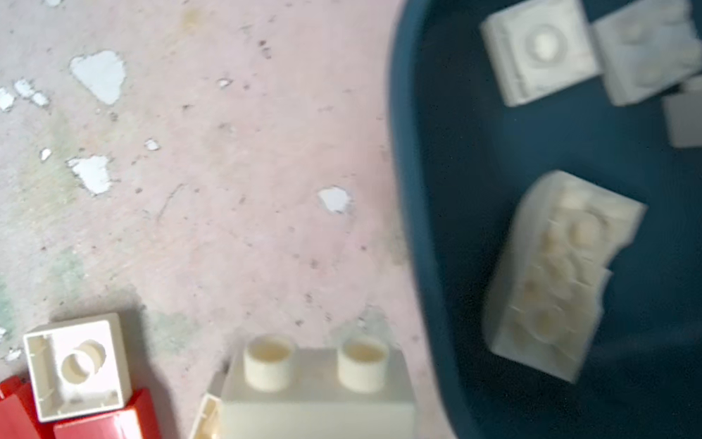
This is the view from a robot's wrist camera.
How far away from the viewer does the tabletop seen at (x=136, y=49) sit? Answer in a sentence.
It's 17.3 cm away.
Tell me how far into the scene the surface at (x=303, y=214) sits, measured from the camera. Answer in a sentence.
It's roughly 18.8 cm from the lens.
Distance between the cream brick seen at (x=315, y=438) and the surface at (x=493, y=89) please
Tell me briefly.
Roughly 14.9 cm.
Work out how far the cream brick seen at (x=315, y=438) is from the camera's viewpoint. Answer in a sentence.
Its depth is about 7.7 cm.
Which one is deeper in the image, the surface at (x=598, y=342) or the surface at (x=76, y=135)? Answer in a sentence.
The surface at (x=598, y=342) is more distant.
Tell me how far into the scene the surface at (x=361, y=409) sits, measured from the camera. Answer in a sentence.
The depth is 7.6 cm.
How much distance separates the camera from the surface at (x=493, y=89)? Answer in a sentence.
Its depth is about 18.7 cm.
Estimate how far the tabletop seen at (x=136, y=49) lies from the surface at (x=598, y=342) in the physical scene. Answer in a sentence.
It comes to 21.2 cm.
